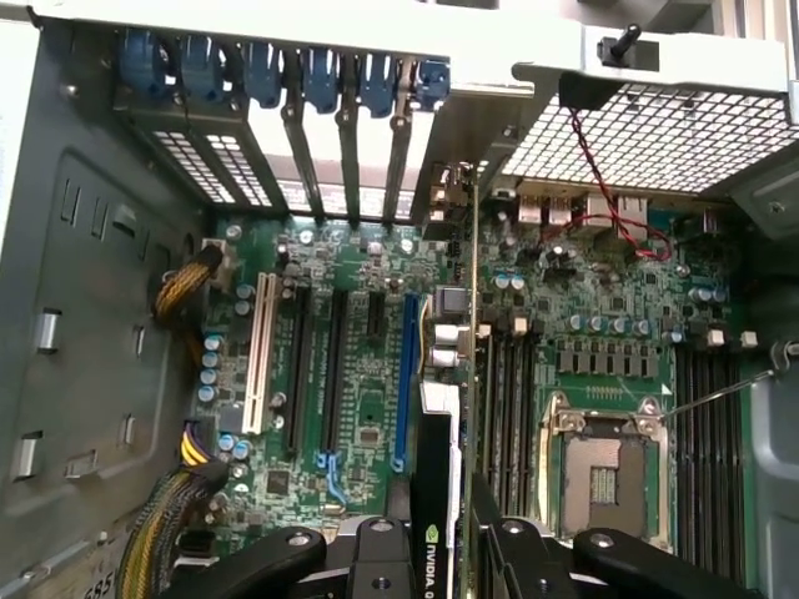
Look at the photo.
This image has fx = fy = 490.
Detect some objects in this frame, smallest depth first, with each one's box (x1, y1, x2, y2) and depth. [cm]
1. red wire: [561, 109, 672, 261]; 17.9 cm
2. black yellow cable bundle: [116, 447, 228, 599]; 18.1 cm
3. black yellow cable bundle: [152, 245, 223, 364]; 21.1 cm
4. green motherboard: [194, 210, 754, 579]; 28.8 cm

